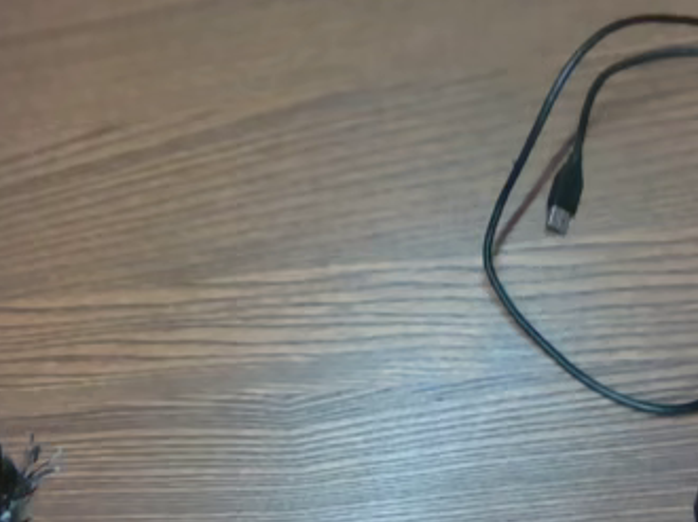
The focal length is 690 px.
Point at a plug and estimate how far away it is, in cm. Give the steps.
Pixel: (567, 187)
Edges: (555, 233), (574, 155)
Apparent size = √((574 - 555)² + (233 - 155)²) = 80 px
Physical size ≈ 4.8 cm
Depth = focal length · physical size / apparent size = 690 · 4.8 / 80 = 41.4 cm
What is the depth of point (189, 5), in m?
0.502
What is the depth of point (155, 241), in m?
0.434
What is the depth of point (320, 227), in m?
0.420
